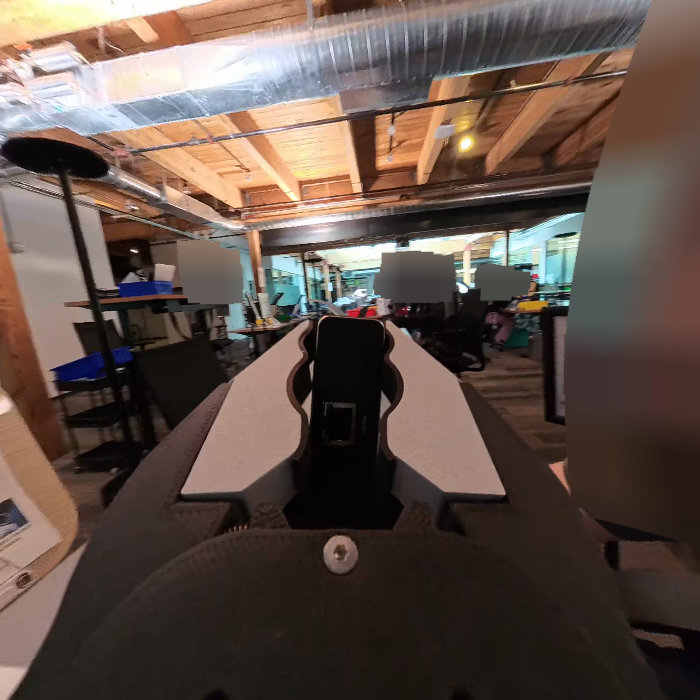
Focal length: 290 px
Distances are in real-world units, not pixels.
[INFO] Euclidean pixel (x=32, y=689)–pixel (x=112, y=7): 3.00 meters
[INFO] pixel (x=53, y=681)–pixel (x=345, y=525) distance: 0.09 meters
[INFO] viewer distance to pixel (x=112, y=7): 1.73 meters
